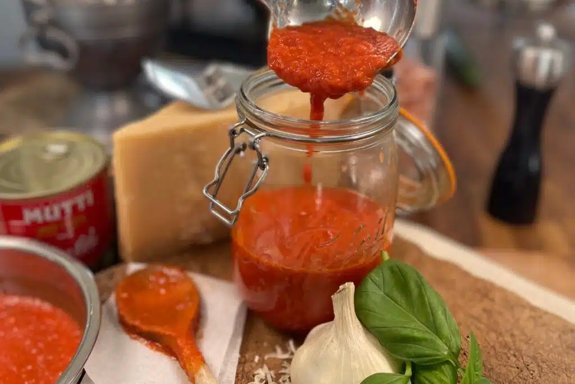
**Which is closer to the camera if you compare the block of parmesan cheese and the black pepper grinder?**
Pretty sure it's the block of parmesan cheese.

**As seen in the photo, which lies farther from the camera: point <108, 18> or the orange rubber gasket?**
The more distant is point <108, 18>.

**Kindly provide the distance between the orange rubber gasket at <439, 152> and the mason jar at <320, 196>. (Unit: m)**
0.090m

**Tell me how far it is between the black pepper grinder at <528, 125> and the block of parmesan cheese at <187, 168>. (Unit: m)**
0.316m or so.

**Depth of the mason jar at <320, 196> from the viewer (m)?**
Estimated at 0.556m.

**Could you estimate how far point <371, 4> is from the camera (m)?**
Estimated at 0.508m.

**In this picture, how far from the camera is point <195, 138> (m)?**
It's about 0.582m away.

